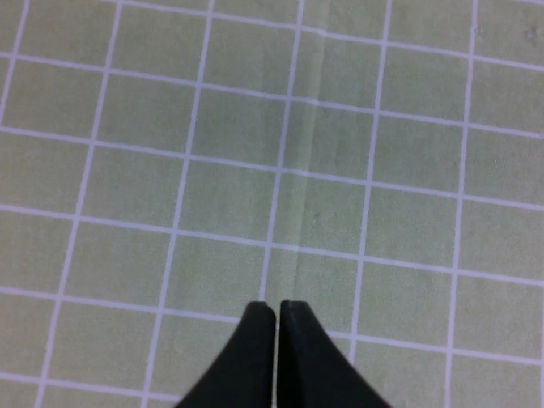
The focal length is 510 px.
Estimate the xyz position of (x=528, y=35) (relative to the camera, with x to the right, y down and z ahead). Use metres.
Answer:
(0.140, -0.092, 0.284)

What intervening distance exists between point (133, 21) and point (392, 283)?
0.190 meters

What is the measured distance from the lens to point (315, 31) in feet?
0.903

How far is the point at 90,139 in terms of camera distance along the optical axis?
0.844 feet

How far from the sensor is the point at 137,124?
0.260 m

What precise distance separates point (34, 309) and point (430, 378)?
19.2 cm

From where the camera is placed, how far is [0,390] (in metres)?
0.234

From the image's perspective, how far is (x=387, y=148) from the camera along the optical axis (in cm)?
26.7

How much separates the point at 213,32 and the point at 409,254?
0.153 meters

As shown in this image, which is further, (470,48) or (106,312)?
(470,48)

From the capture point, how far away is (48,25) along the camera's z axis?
0.266m

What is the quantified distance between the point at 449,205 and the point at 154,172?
151 mm

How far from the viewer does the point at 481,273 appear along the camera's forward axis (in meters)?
0.259

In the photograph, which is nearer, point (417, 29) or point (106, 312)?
point (106, 312)

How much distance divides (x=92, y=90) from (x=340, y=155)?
131 millimetres

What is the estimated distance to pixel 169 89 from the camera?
265 millimetres

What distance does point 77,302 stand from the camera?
0.243m

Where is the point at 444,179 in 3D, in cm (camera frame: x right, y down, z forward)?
(8.9, -1.3, 26.6)

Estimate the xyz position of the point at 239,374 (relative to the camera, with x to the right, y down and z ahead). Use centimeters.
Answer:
(-0.5, 2.8, 8.3)

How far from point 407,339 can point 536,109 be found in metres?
0.142
